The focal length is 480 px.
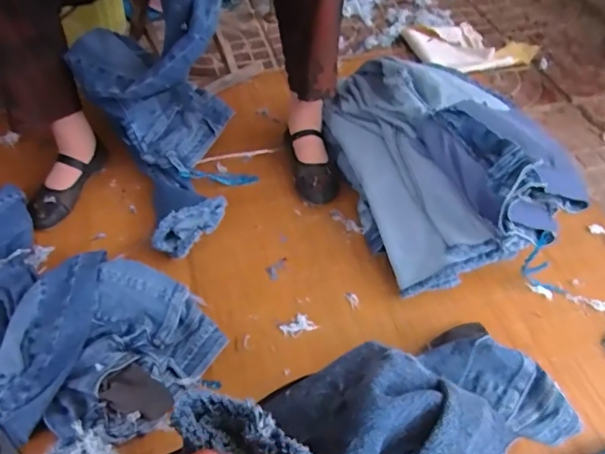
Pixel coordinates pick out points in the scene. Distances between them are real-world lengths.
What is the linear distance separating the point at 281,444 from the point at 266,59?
4.401ft

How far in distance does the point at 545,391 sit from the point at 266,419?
1.690 feet

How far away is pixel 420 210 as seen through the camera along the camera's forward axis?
844 millimetres

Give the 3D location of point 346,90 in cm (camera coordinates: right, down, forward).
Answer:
(8.4, -27.6, 103.3)

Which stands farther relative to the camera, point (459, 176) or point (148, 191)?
point (148, 191)

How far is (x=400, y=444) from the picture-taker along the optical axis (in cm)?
25.8

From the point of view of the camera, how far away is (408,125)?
882 millimetres

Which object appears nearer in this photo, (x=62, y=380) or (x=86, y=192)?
(x=62, y=380)

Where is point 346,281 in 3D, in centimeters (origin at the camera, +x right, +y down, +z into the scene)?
(7.1, 9.5, 83.4)

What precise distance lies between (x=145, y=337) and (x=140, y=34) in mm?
911

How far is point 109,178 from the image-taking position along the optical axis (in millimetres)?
1031

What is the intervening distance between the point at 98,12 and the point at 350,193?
1.02 m

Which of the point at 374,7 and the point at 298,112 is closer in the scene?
the point at 298,112

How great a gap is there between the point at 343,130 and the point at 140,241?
457mm

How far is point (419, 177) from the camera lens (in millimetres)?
852

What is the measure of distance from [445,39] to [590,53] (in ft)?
1.24

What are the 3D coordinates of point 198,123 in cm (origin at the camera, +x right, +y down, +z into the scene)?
(-23.3, -22.7, 106.8)

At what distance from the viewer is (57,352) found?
61.9 centimetres

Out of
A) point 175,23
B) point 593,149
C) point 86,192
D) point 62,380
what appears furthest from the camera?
point 593,149

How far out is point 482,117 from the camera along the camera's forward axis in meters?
0.85

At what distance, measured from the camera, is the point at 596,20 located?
1.71 meters

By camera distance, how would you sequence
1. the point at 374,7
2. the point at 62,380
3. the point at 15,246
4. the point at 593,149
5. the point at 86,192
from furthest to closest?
the point at 374,7 → the point at 593,149 → the point at 86,192 → the point at 15,246 → the point at 62,380

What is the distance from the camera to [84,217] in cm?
96.1
